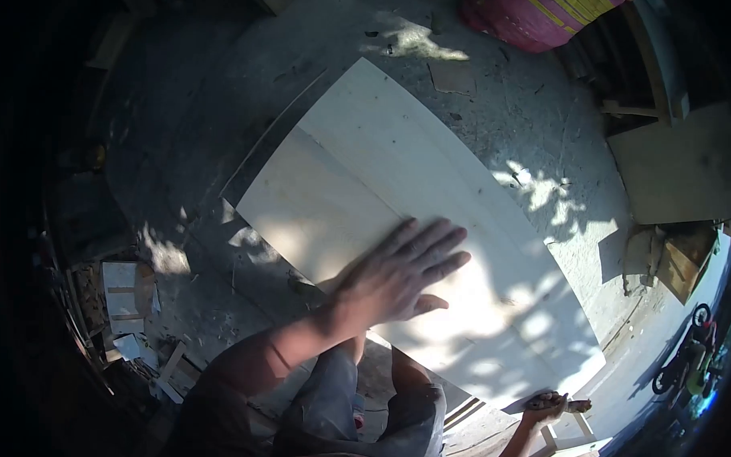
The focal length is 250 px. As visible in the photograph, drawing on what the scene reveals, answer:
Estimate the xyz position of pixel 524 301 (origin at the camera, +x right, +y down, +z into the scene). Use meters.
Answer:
(0.267, 0.124, 0.340)

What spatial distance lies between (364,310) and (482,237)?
0.194 m

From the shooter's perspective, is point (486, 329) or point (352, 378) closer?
point (486, 329)

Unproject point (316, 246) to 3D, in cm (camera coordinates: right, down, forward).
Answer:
(-7.0, 2.5, 34.7)

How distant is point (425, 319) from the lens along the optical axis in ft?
1.184

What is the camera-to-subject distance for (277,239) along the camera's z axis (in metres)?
0.349

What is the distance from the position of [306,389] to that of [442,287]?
39.0 cm

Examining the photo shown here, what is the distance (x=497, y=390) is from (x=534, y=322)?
0.624 feet

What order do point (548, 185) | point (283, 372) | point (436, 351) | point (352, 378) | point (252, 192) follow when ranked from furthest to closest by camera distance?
point (548, 185)
point (352, 378)
point (436, 351)
point (252, 192)
point (283, 372)

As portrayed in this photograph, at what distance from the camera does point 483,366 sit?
0.380 m

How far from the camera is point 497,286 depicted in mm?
339

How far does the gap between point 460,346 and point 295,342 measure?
0.274m

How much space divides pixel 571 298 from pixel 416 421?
0.524 metres

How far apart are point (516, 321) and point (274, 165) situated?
0.469 m

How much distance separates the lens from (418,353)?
14.95 inches

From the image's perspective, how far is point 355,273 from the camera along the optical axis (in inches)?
13.14

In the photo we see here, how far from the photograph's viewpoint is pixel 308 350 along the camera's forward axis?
11.56 inches

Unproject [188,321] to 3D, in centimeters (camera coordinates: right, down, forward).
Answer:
(-114.5, 59.4, 119.5)

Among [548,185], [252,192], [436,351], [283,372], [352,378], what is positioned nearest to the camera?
[283,372]

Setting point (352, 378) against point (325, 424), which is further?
point (352, 378)

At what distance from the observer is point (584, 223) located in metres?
0.848

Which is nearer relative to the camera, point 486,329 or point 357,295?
point 357,295

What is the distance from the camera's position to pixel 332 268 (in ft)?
1.159
